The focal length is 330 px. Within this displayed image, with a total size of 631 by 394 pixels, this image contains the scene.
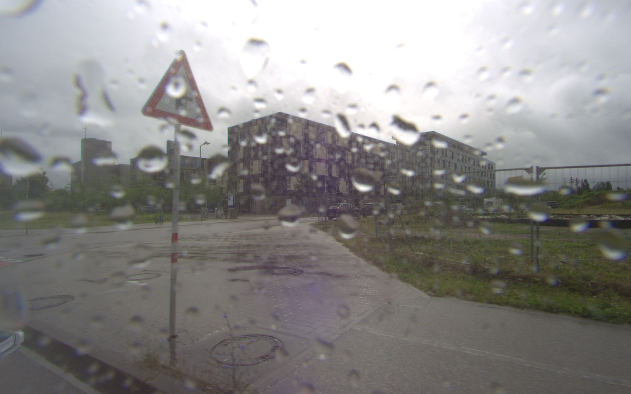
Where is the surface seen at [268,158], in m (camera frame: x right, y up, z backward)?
(-8.14, 6.38, -56.68)

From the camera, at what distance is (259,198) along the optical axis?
58.0 meters

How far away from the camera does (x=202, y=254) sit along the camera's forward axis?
31.9 feet

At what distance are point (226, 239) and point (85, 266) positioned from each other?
7.00 metres

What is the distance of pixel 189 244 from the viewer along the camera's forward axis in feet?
40.4

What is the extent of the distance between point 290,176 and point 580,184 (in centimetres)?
5160

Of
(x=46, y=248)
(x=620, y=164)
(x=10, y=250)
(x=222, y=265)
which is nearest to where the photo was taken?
(x=620, y=164)

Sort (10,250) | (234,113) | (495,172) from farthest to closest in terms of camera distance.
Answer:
(10,250) → (495,172) → (234,113)

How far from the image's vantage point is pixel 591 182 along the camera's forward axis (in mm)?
5260

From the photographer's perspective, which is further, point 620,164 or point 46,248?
point 46,248

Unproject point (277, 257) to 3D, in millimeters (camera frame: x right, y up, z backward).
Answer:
(-995, -1540, -8651)

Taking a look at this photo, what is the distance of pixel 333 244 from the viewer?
11.2 metres

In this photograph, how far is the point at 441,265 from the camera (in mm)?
6199

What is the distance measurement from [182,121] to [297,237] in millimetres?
11155

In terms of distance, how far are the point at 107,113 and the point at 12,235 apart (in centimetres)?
2125

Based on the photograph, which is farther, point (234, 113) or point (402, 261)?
point (402, 261)

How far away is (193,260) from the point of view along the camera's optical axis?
337 inches

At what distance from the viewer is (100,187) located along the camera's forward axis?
53.0m

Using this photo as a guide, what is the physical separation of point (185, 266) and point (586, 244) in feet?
44.6

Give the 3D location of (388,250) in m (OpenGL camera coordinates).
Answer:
(1.75, -1.23, -7.86)

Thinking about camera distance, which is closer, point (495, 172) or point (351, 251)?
point (495, 172)

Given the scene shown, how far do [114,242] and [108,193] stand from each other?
3644 centimetres

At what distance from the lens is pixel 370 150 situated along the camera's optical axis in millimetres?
73777
